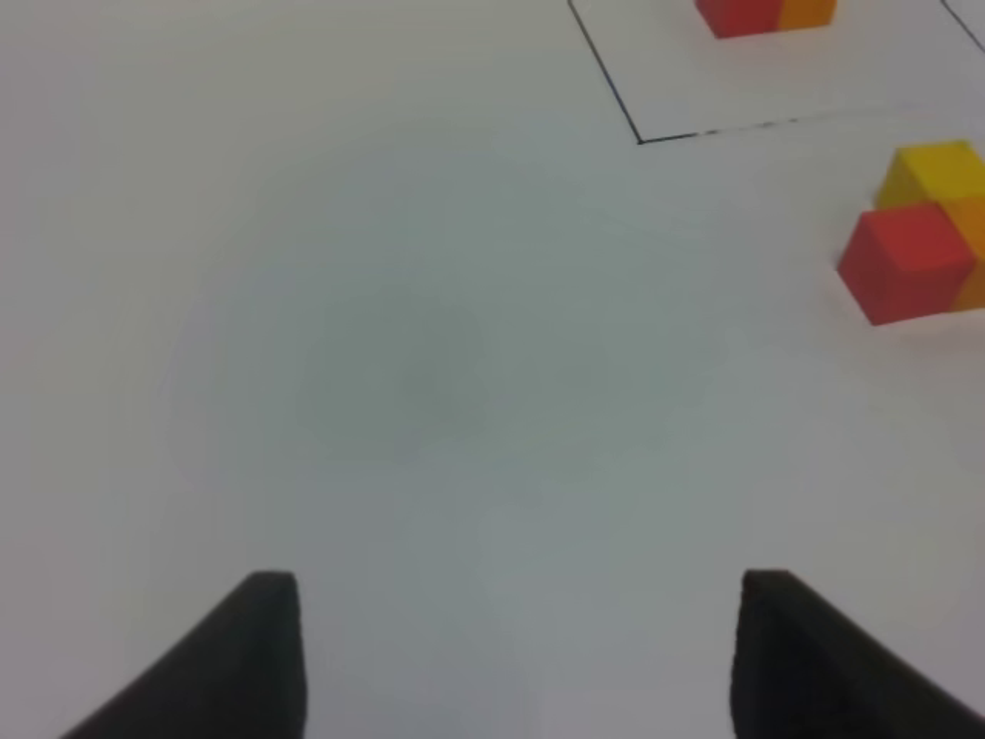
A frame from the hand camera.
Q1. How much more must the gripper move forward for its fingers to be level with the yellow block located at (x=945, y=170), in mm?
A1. about 368 millimeters

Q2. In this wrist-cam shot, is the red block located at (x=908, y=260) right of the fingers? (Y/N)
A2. Y

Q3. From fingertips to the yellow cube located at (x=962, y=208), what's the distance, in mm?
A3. about 411 millimeters

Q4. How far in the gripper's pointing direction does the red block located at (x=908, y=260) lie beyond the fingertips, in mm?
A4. about 319 millimeters

